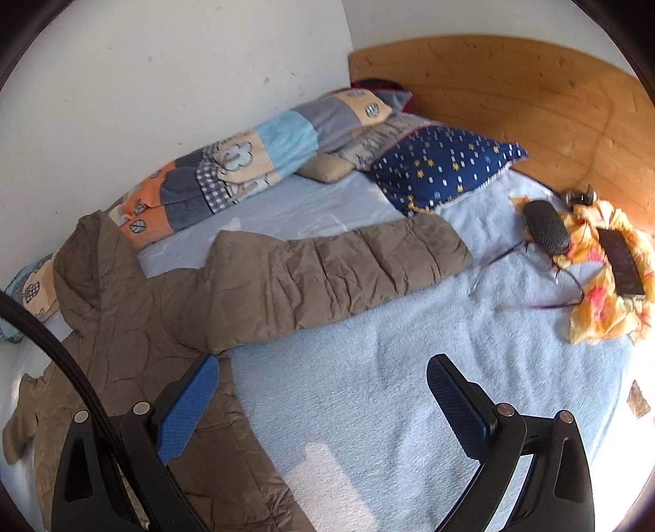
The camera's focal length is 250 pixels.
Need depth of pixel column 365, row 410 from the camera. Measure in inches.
It's 8.3 in away.
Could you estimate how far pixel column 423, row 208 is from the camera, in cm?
43.2 cm.
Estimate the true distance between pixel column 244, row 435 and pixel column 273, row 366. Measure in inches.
My estimate is 3.6 in.
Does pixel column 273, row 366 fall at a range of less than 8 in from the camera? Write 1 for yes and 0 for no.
0
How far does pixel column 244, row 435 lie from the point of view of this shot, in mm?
Estimated at 187 mm.
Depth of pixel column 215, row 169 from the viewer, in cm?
The camera is 55.3 cm from pixel column 215, row 169.
